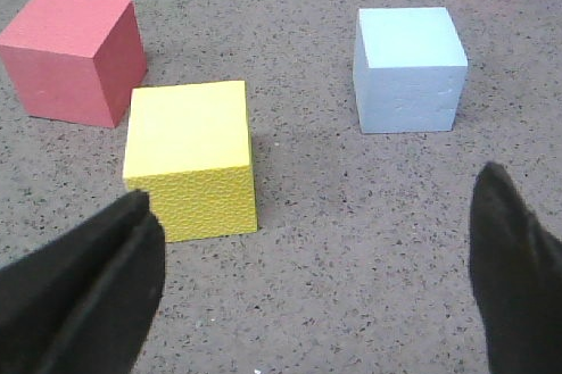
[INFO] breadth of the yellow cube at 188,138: 2.3 inches
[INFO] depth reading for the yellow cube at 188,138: 11.1 inches
